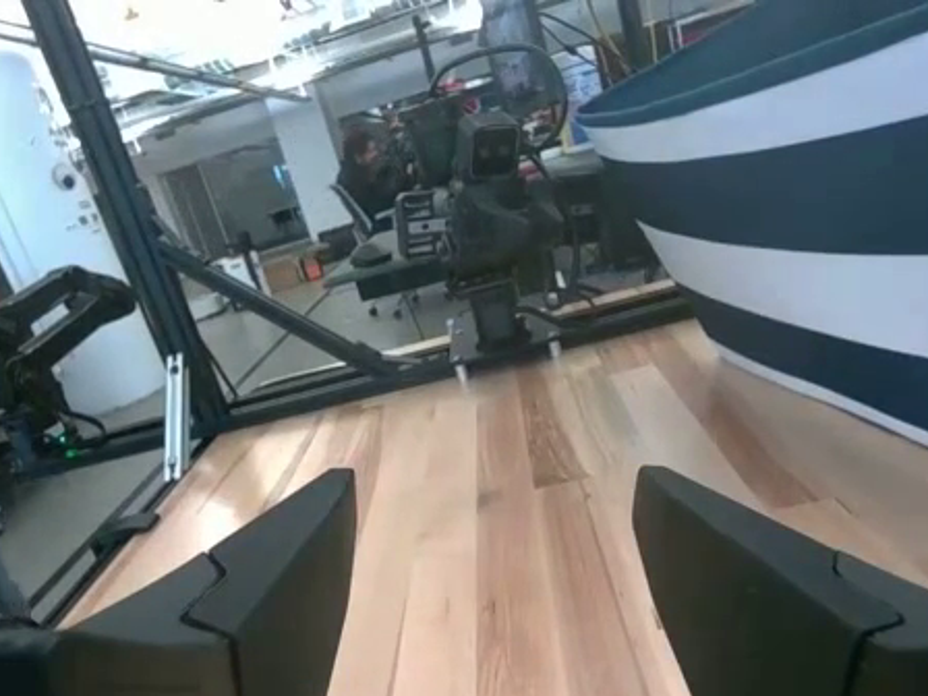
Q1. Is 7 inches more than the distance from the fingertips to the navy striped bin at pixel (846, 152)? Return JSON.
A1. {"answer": false}

